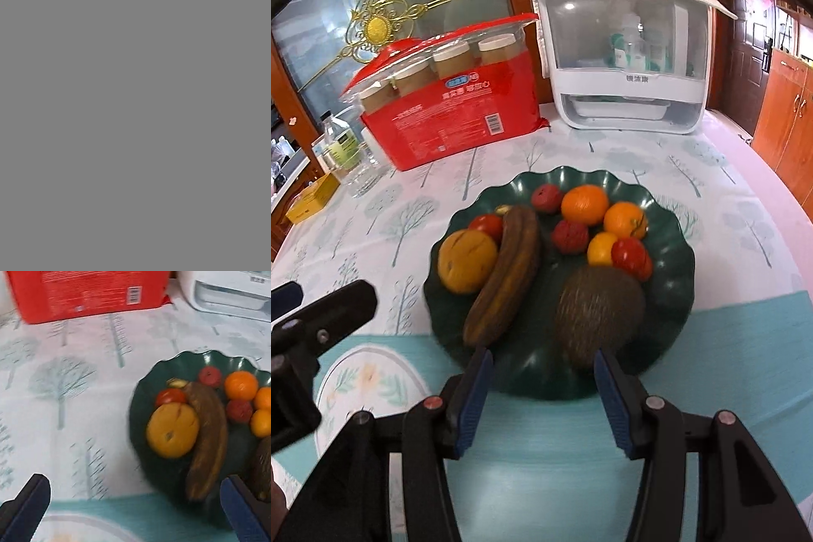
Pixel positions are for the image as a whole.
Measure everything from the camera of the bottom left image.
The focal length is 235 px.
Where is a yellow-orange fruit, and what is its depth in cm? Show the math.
Pixel: (172, 429)
Endpoints: (162, 456), (183, 402)
Apparent size = √((183 − 162)² + (456 − 402)²) = 58 px
Real size ≈ 5.8 cm
Distance from the camera = focal length × real size ÷ apparent size = 235 × 5.8 ÷ 58 = 23.5 cm
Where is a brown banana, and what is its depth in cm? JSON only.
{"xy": [206, 434], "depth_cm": 23.0}
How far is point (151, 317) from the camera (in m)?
0.409
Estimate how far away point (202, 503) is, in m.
0.216
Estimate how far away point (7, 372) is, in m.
0.323
